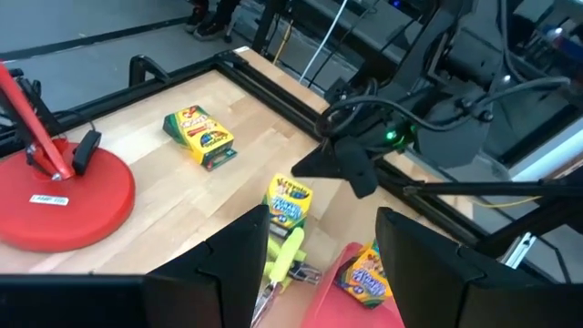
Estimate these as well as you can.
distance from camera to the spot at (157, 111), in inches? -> The camera is 20.7in from the spot at (157, 111).
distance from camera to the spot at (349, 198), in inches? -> The camera is 23.2in from the spot at (349, 198).
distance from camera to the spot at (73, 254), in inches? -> The camera is 13.0in from the spot at (73, 254).
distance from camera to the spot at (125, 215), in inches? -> The camera is 14.7in from the spot at (125, 215).
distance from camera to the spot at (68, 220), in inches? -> The camera is 12.9in from the spot at (68, 220).
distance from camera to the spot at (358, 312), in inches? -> The camera is 16.9in from the spot at (358, 312).
